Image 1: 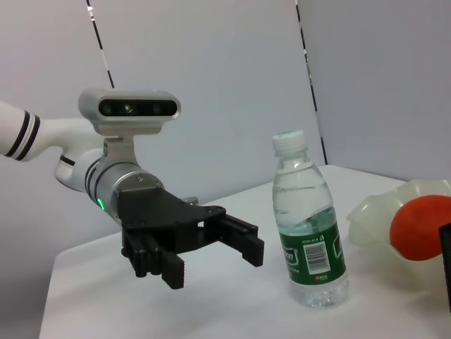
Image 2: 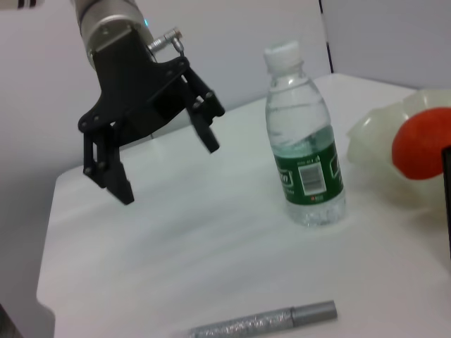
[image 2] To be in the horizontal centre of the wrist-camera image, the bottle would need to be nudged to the left.
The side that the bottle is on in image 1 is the right.
